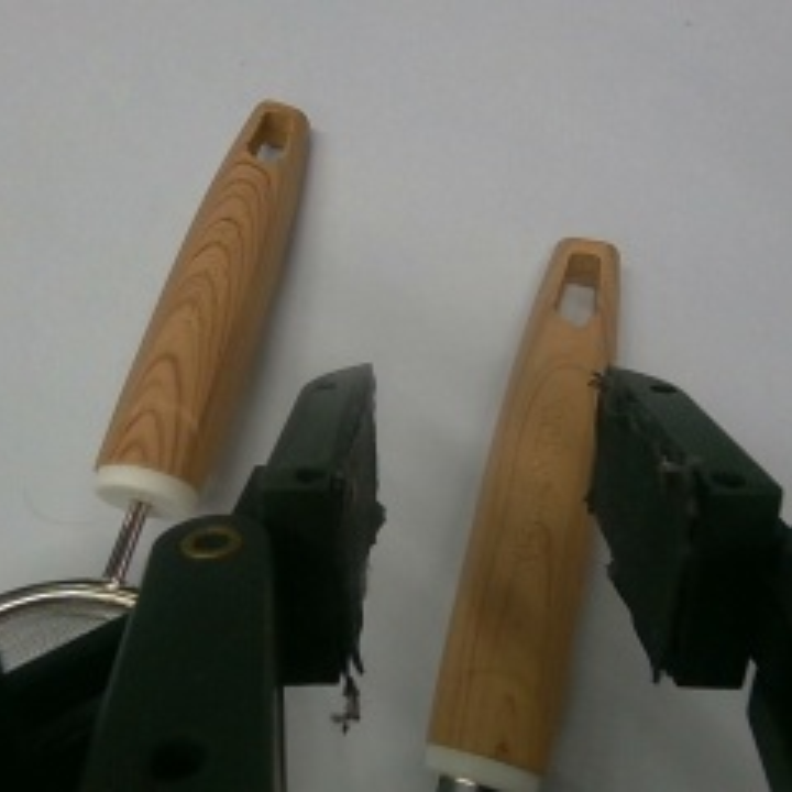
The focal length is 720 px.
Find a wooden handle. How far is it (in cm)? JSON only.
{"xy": [189, 371], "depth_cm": 14.8}
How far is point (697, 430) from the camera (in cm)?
8.3
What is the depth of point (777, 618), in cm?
6.9
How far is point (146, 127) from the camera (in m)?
0.217
